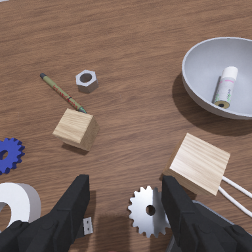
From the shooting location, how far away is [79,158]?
0.18m

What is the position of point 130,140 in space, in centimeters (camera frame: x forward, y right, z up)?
(18.6, 0.5, -2.1)

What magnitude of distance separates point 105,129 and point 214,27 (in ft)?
0.98

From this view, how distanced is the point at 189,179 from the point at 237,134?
0.11 meters

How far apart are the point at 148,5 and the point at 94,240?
461 millimetres

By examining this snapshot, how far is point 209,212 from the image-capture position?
140 mm

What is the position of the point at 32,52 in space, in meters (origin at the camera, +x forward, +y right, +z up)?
(0.282, -0.198, 0.154)

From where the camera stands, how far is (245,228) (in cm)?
14.0

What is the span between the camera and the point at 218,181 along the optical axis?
0.12m

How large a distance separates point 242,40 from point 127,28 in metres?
0.21

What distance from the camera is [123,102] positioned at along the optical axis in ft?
0.70

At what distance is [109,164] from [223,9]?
0.40m

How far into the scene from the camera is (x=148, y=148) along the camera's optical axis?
0.18 meters

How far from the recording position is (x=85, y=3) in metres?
0.36

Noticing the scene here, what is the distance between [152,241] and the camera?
139mm

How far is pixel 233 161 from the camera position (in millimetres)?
167

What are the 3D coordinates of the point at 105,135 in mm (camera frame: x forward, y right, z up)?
(192, -30, -14)
